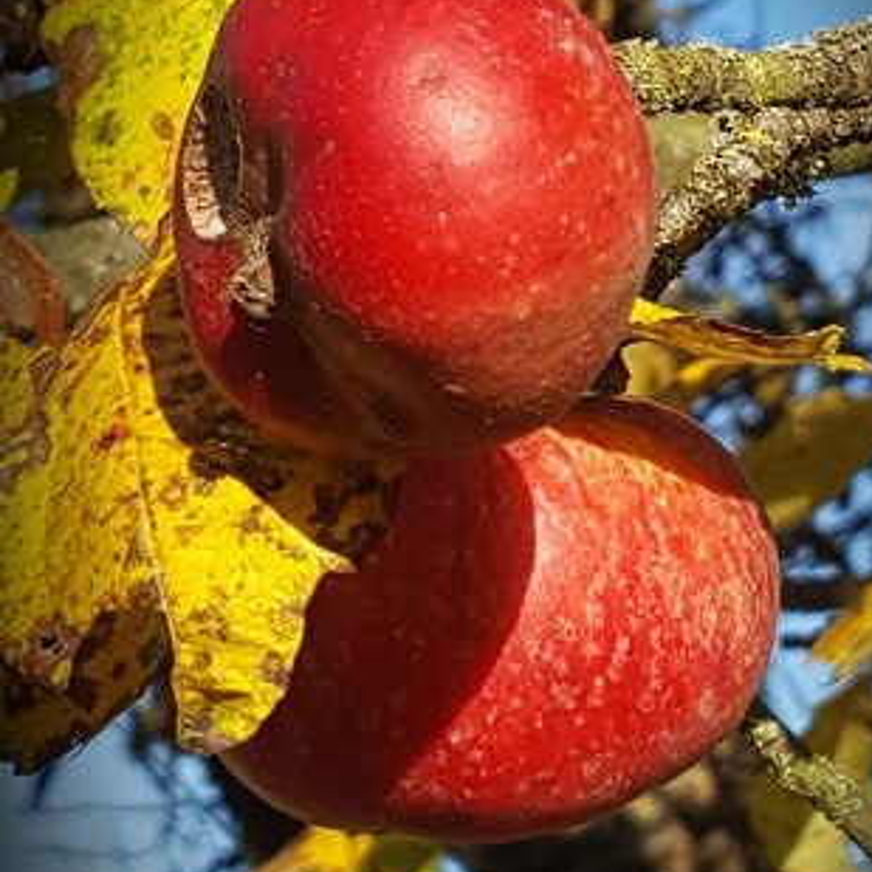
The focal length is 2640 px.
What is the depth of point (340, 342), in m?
0.30
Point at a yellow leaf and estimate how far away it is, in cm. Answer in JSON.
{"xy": [131, 40], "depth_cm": 35.2}
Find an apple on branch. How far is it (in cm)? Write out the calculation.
Pixel: (531, 633)
Endpoints: (261, 797), (752, 492)
Size in the image = √((752 - 261)² + (797 - 492)²) = 578 px
Physical size ≈ 7.9 cm
Depth = focal length × physical size / size in the image = 2640 × 7.9 / 578 = 36.1 cm
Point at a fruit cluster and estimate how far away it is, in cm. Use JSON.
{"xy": [472, 373], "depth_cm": 29.7}
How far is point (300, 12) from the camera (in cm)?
30.2
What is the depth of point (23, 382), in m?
0.34
